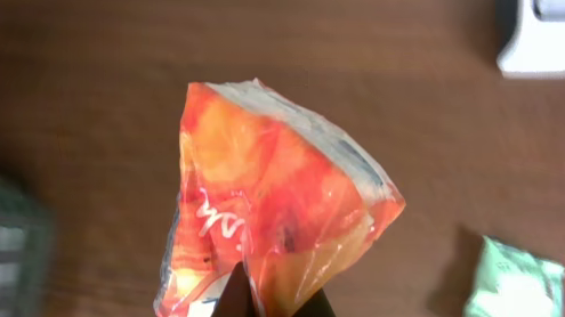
* **depth reading for the surface at column 153, row 243:** 38 centimeters
* **est. distance the surface at column 153, row 243 to the surface at column 401, row 1:** 39 centimeters
* **camera depth of the surface at column 401, row 1:** 44 centimeters
* **sensor-to-surface at column 151, row 275 distance:** 37 centimeters
* **sensor-to-surface at column 371, row 92 distance:** 41 centimeters
* **the surface at column 222, row 43 depth (from camera):** 43 centimeters
